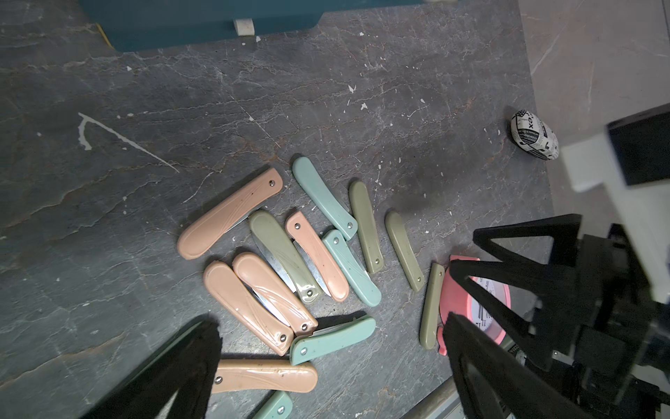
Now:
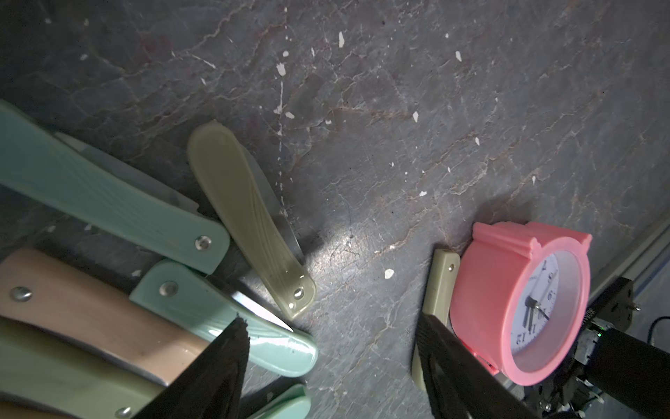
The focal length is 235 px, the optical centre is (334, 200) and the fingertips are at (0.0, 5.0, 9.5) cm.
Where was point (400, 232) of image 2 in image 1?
[417, 248]
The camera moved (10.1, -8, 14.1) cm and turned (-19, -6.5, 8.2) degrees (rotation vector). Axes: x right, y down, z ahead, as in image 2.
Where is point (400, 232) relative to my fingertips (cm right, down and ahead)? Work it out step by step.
In image 1: (417, 248)
Lens distortion: small
With the camera's turn undone = (417, 248) rotated by (19, 6.5, -8.2) degrees = (449, 155)
Shift in y = 155 - 232 = -77 px
Pixels from centre = 155 - 200 = -45 px
Depth = (focal length * move down - pixels from centre * move ahead) / shift = (235 * (-8) - (-45) * 14.1) / (-77) = (-1880 - (-634.5)) / (-77) = -1245.5 / (-77) = 16.2 cm
Right of the camera ~ 4.6 cm
Down from the camera ~ 2.0 cm
Offset = (right, down, depth) - fingertips = (4.6, 2.0, 16.2) - (0.0, 5.0, 9.5) = (4.6, -3.0, 6.7) cm
Is that point where the fingertips would close? no
